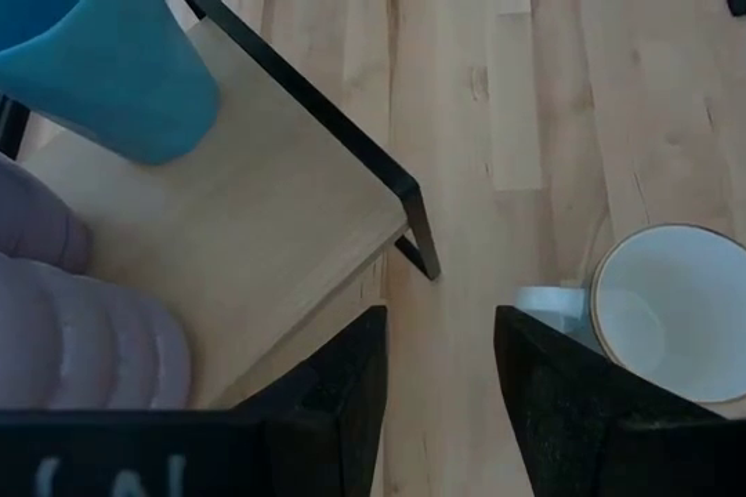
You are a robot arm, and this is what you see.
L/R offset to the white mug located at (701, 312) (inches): right: 6.0
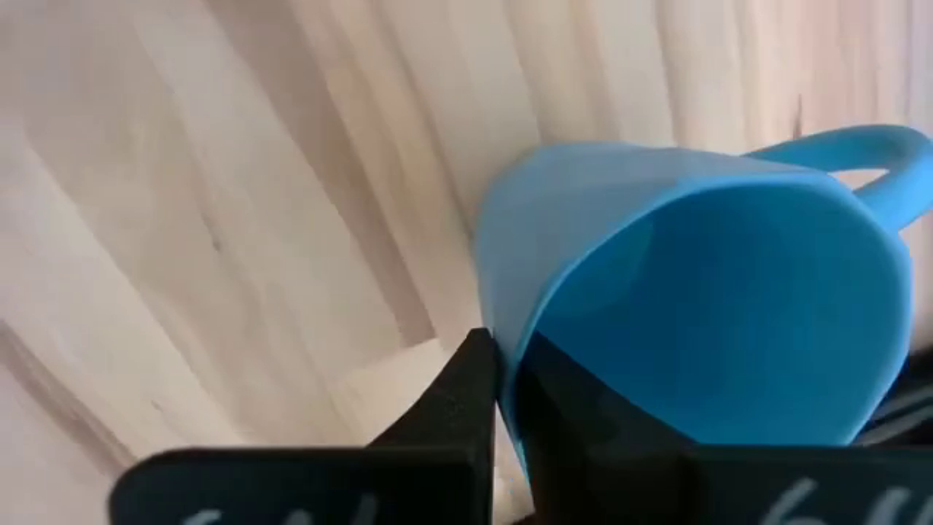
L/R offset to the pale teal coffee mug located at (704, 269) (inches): right: 2.4
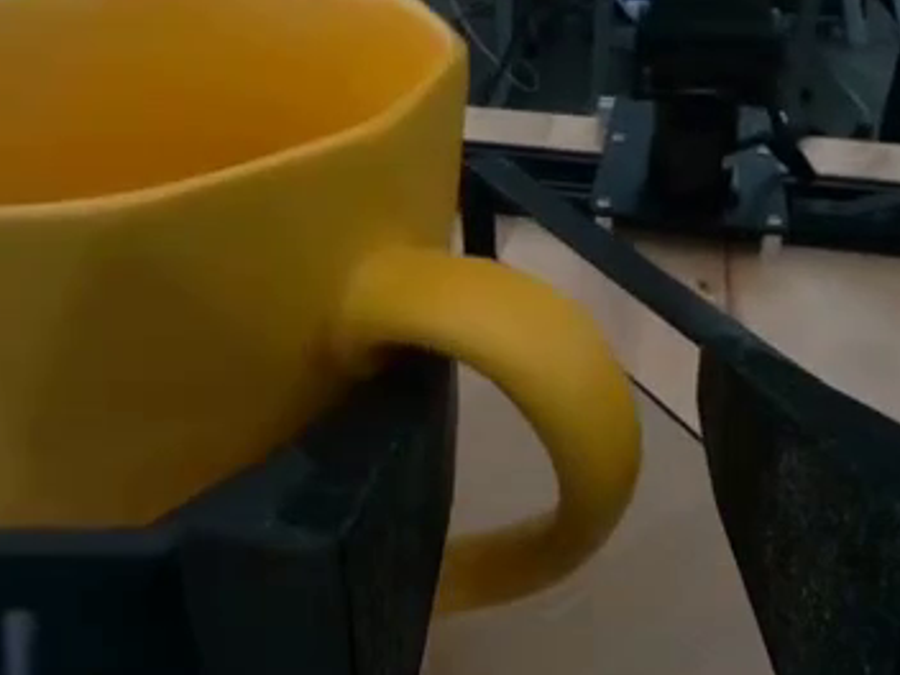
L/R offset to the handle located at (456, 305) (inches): left: 0.6
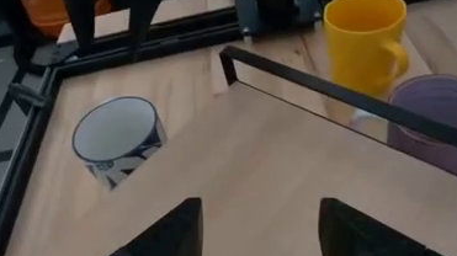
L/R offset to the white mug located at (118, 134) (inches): left: 4.7
